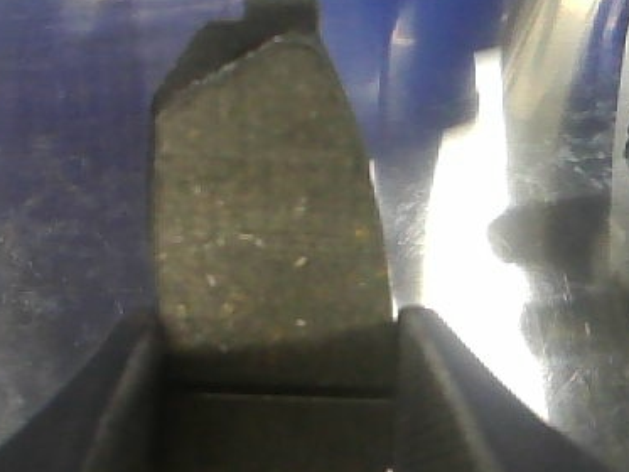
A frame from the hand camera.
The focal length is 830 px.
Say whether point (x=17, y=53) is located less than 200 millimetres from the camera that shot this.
Nope.
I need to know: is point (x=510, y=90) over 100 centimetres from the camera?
Nope.
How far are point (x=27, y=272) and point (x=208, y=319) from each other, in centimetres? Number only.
28.4
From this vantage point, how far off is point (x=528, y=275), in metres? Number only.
0.444
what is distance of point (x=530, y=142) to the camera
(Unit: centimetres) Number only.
51.5
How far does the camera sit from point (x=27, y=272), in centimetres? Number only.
37.3
